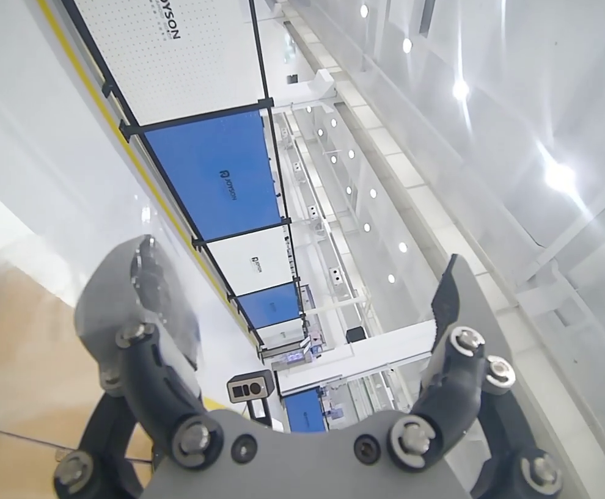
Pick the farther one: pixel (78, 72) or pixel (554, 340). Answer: Pixel (554, 340)
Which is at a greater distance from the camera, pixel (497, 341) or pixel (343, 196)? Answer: Pixel (343, 196)
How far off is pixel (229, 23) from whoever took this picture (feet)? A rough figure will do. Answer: 6 ft
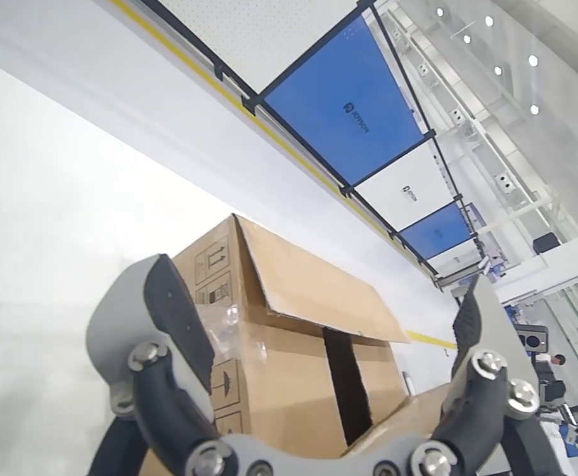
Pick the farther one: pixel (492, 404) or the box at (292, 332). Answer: The box at (292, 332)
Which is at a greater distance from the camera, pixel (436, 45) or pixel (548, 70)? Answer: Pixel (436, 45)
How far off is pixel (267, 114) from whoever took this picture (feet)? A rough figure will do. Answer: 9 ft
